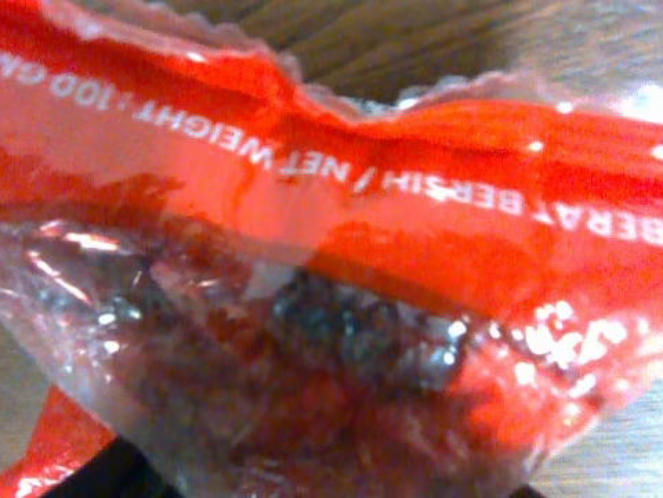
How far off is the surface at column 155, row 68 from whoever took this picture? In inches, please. Looks like 3.1 inches.
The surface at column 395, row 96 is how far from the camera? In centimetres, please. I'd estimate 7.7 centimetres.
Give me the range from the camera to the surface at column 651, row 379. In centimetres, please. The surface at column 651, row 379 sits about 8.8 centimetres away.
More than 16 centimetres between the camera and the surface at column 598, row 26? no
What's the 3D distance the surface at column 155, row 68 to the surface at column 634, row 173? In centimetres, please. The distance is about 8.0 centimetres.
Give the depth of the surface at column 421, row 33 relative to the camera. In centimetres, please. That's 7.3 centimetres.
